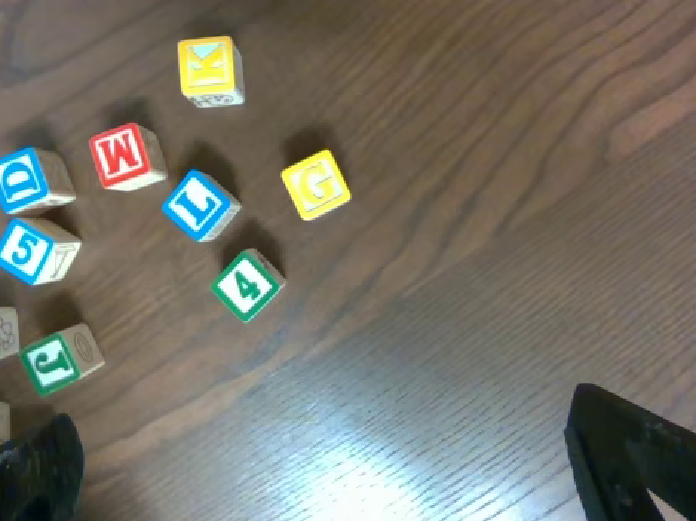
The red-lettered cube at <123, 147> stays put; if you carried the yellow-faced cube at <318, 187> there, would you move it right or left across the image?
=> left
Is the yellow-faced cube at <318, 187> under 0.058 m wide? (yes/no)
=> yes
